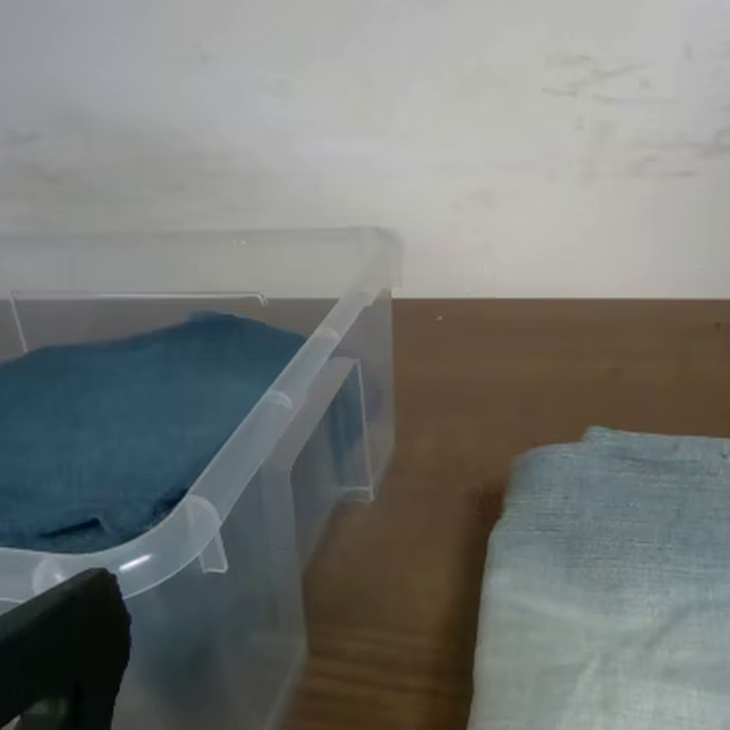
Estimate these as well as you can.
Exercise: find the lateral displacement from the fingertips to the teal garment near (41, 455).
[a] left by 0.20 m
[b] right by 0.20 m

[a] left by 0.20 m

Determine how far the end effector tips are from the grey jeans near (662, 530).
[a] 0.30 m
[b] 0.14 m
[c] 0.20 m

[c] 0.20 m

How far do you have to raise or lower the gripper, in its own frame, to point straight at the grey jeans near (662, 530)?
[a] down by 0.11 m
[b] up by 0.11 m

[a] down by 0.11 m

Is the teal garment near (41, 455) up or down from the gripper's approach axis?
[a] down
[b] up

[a] down

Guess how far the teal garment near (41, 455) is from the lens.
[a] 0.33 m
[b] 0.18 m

[a] 0.33 m

